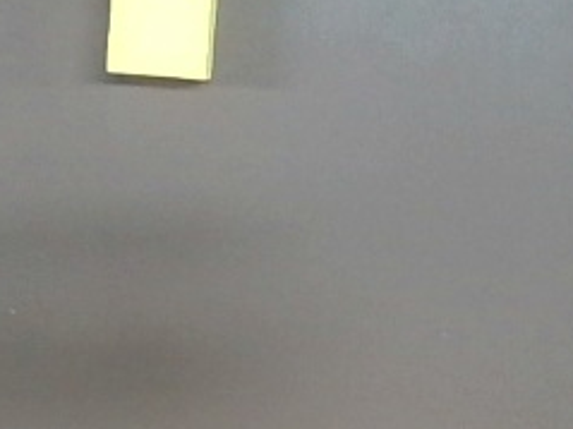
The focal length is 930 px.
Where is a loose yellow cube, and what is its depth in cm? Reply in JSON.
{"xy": [164, 29], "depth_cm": 56.2}
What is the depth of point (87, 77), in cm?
62.6
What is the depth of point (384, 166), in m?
0.635
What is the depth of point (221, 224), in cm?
64.4
